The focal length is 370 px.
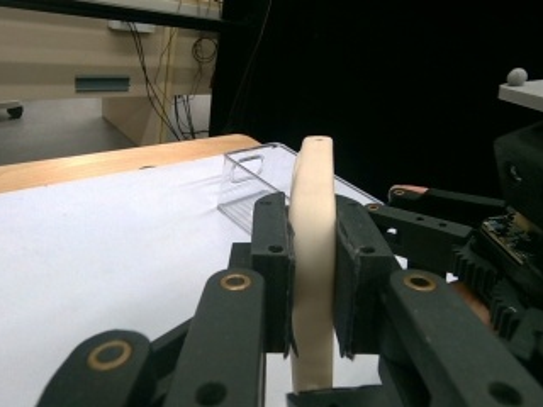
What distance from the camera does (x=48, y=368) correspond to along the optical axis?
24.6 centimetres

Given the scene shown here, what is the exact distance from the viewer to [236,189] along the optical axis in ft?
1.424

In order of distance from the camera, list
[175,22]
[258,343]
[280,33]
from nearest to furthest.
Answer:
[258,343] → [175,22] → [280,33]

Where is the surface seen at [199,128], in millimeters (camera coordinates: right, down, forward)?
(-374, -392, 1909)

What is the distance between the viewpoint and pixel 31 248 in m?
0.333

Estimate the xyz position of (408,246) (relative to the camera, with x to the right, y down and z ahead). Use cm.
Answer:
(6.3, 2.0, 17.0)

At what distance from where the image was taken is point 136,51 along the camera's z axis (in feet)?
4.813

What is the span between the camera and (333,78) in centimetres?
135.5

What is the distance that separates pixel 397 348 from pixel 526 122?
3.824 ft

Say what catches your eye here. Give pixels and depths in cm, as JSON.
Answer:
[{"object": "case", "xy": [313, 255], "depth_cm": 9.1}]

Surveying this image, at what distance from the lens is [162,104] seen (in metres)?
1.672

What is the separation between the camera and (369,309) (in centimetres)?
8.0

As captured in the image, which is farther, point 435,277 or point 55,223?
point 55,223

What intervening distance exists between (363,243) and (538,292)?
0.083m

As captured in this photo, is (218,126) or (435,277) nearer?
(435,277)

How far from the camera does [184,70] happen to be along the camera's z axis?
1.657m

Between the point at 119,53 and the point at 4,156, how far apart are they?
662mm

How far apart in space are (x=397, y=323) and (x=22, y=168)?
53.2 centimetres
